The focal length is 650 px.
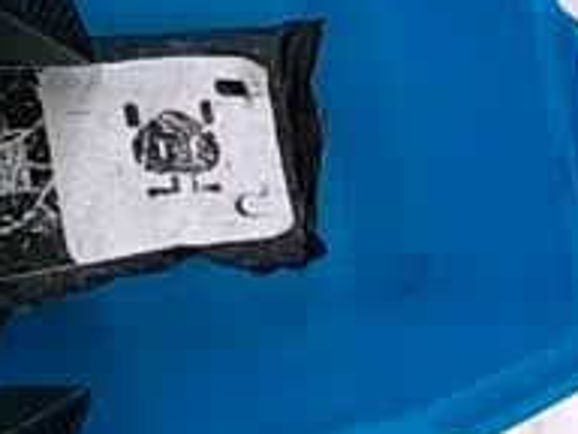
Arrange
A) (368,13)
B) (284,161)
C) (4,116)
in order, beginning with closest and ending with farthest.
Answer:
(4,116), (284,161), (368,13)

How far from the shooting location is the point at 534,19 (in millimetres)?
210

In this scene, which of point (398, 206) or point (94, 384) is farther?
point (398, 206)

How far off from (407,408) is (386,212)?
0.095m

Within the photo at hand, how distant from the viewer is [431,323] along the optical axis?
0.799 feet

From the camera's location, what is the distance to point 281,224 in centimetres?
19.4

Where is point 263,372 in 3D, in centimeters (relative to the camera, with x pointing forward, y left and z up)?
(22.6, 0.9, -5.4)

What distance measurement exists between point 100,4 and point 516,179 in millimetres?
155

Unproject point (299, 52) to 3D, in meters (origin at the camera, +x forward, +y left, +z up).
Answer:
(0.211, -0.004, 0.053)

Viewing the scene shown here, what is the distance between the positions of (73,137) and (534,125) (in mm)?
146

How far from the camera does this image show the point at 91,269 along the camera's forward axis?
16.9cm

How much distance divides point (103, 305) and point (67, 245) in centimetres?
5.6

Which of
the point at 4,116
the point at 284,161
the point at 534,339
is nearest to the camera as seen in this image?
the point at 4,116

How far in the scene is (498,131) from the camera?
229mm

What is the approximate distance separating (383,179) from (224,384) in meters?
0.103

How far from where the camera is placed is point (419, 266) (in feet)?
0.878

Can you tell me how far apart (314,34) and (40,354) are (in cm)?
13.5

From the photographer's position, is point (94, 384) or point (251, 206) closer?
point (251, 206)

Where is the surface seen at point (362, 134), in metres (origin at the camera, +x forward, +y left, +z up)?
(0.263, -0.030, 0.033)

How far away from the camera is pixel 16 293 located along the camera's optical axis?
0.543 feet

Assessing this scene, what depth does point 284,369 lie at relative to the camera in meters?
0.226

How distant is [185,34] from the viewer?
198 millimetres

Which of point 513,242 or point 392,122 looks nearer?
point 513,242
